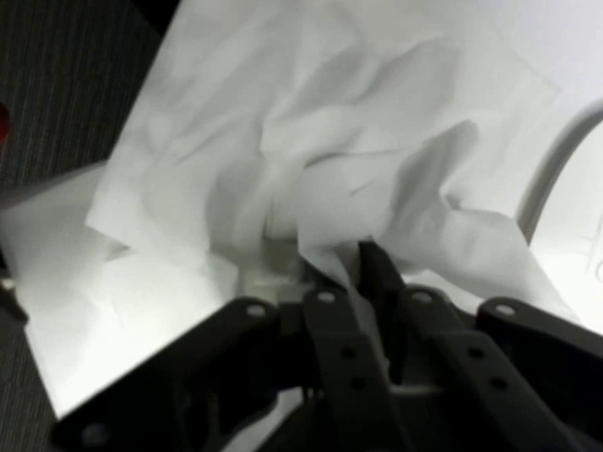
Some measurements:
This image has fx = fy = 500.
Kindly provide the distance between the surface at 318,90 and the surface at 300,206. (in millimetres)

39

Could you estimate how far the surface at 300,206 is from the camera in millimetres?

167

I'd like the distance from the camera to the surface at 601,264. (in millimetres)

179

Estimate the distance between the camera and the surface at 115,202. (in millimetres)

163

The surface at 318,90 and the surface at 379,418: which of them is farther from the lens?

surface at 318,90

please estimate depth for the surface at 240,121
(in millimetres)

164

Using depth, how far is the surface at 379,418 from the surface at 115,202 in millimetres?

118

